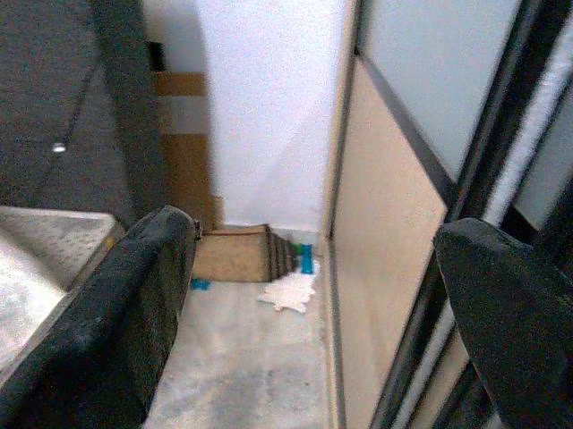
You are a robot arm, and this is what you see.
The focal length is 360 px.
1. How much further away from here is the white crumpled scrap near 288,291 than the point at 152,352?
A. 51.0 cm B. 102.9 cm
B
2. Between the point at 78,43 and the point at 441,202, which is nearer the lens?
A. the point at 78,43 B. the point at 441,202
B
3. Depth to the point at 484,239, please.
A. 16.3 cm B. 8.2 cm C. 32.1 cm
B
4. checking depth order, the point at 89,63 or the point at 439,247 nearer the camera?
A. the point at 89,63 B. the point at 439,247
B
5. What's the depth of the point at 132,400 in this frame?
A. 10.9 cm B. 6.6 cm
B
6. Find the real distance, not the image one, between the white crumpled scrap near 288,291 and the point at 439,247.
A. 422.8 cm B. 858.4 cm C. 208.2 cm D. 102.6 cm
D
